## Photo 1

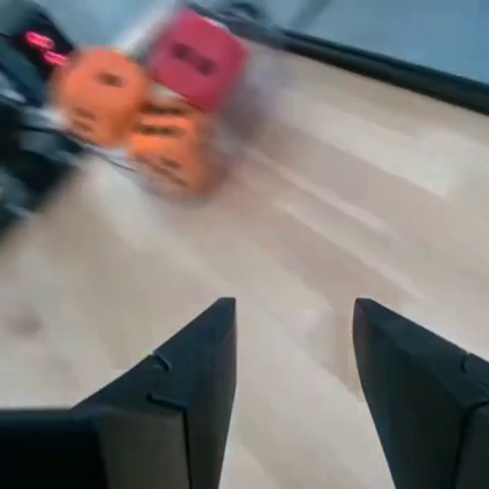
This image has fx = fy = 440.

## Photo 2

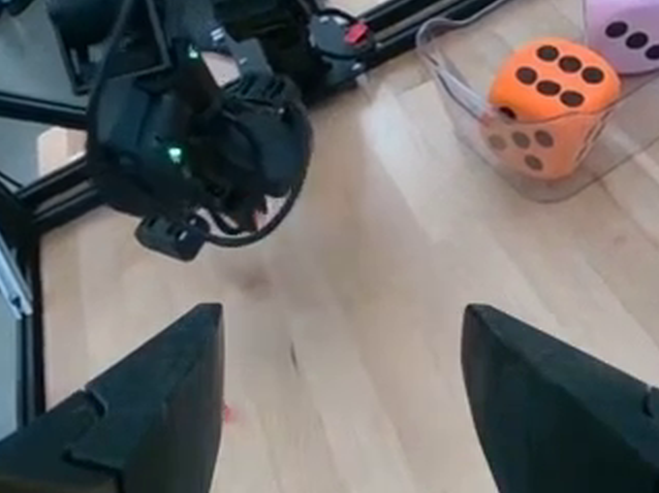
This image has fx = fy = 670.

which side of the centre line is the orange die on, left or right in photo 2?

right

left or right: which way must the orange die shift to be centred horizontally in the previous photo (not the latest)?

right

